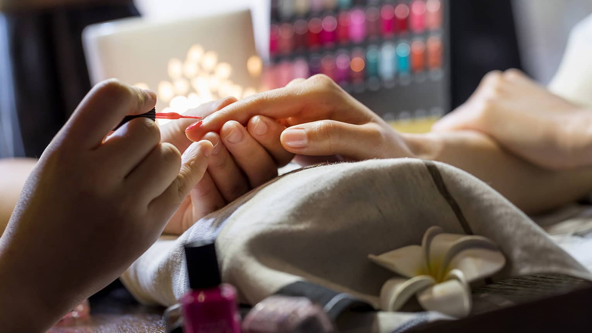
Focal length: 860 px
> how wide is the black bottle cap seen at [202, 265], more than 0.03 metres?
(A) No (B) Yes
(A) No
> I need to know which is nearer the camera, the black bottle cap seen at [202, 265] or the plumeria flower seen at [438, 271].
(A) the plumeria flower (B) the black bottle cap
(B) the black bottle cap
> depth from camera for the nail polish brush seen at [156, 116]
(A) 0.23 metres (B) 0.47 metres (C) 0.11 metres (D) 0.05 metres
(B) 0.47 metres
